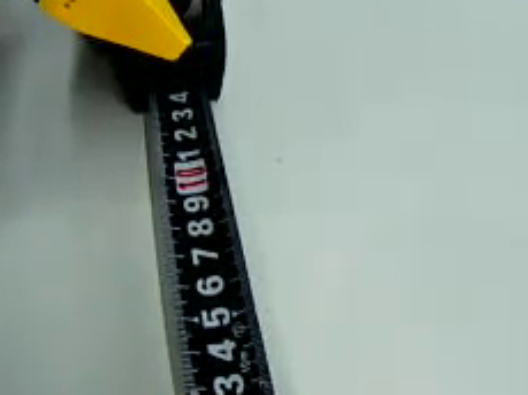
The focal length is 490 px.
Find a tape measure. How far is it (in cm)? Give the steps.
Position in the image: (219, 357)
Edge pixels: (166, 302), (249, 284)
Span in pixels = sqrt((249 - 166)^2 + (302 - 284)^2) = 85 px
Real span ≈ 2.4 cm
Depth = focal length * real span / span in pixels = 490 * 2.4 / 85 = 13.8 cm
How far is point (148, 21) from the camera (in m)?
0.14
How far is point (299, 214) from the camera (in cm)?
16.6
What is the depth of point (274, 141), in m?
0.18
